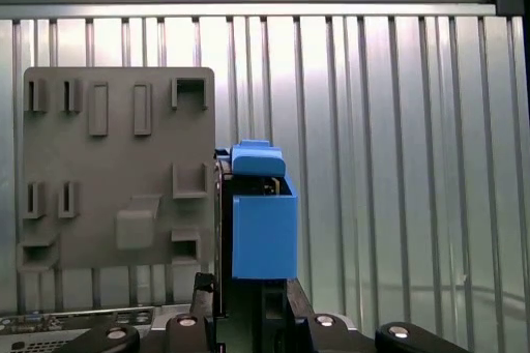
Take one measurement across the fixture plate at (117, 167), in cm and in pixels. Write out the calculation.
Physical size ≈ 21.6 cm
Edge pixels: (116, 67), (116, 266)
Apparent size = 266 − 67 = 199 px
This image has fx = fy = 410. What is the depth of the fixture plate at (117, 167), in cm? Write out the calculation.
Depth = focal length × physical size ÷ apparent size = 410 × 21.6 ÷ 199 = 44.5 cm
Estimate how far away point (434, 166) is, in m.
0.494
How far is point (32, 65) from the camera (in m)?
0.448
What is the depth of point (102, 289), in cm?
44.5
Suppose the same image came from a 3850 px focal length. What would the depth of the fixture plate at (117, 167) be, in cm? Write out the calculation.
Depth = focal length × physical size ÷ apparent size = 3850 × 21.6 ÷ 199 = 417.9 cm
